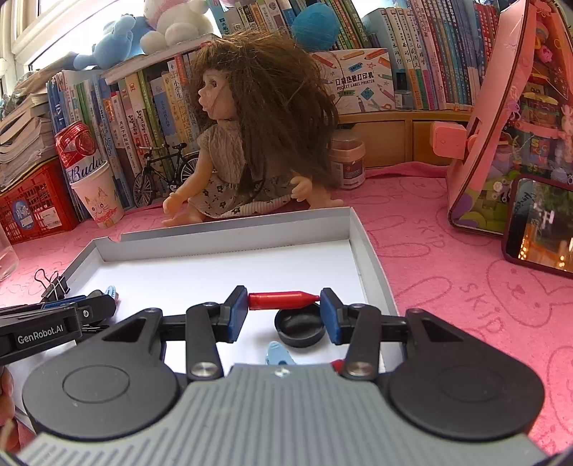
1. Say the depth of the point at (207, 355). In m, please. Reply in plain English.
The camera is separated from the point at (207, 355) by 0.063 metres.
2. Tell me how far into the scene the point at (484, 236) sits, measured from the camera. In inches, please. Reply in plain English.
The estimated depth of the point at (484, 236) from the camera is 8.5 inches.
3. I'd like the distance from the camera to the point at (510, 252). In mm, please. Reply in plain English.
The camera is separated from the point at (510, 252) by 177 millimetres.
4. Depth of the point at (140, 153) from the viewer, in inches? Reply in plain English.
Along the camera's viewing axis, the point at (140, 153) is 16.4 inches out.
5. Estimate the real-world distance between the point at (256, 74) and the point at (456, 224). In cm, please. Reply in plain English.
The point at (456, 224) lies at a distance from the point at (256, 74) of about 25.0 centimetres.
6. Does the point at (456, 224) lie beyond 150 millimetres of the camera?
Yes.
